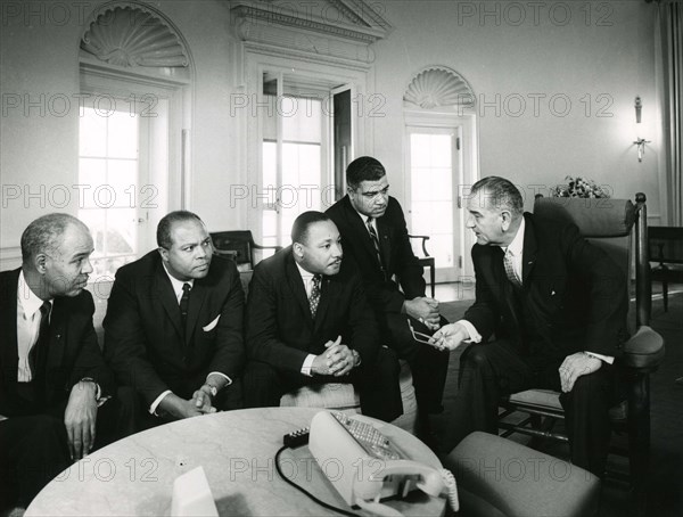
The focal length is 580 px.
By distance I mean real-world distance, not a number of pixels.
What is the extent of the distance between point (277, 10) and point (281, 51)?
15.1 inches

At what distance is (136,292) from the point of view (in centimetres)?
228

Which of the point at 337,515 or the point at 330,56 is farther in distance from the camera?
the point at 330,56

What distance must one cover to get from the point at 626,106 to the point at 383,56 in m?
4.14

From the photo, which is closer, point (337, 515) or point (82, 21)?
point (337, 515)

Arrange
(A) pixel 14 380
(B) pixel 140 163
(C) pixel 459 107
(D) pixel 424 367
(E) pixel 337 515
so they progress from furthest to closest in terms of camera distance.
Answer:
(C) pixel 459 107 → (B) pixel 140 163 → (D) pixel 424 367 → (A) pixel 14 380 → (E) pixel 337 515

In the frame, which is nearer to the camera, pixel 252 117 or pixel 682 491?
pixel 682 491

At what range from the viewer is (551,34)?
7879mm

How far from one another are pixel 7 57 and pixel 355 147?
343cm

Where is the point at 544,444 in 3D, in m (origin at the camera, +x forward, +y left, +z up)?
(2.62, -0.92, -0.85)

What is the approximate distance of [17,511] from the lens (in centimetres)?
164

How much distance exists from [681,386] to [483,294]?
5.93ft

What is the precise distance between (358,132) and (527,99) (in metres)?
2.82

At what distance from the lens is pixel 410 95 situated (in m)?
7.20

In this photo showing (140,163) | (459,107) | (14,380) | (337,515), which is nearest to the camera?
(337,515)

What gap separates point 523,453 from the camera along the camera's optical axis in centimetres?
145

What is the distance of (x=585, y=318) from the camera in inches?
90.7

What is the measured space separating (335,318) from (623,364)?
44.6 inches

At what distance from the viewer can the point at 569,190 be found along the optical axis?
746cm

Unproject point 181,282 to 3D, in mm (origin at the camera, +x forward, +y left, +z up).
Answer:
(2352, 653, -100)

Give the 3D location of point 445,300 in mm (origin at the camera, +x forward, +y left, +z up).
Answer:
(6375, -1153, -460)

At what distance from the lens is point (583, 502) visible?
1.29 meters

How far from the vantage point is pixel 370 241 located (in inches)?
117
